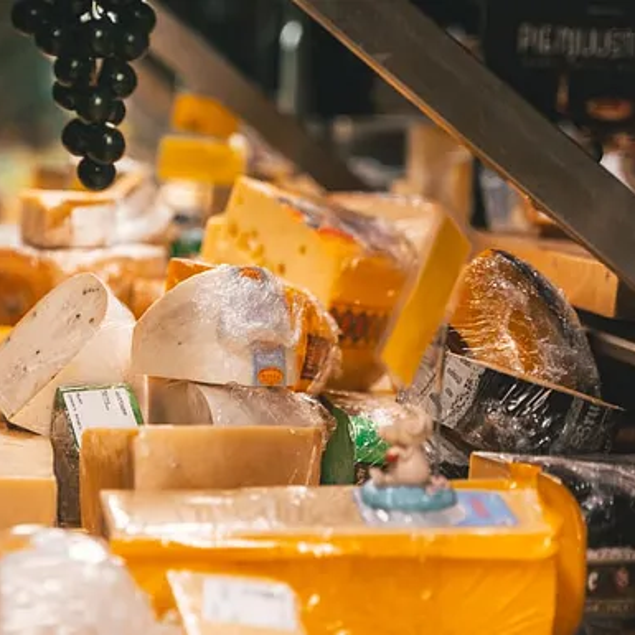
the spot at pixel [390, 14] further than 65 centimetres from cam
Yes
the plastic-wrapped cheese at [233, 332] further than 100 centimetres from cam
Yes
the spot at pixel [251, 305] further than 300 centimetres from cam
No
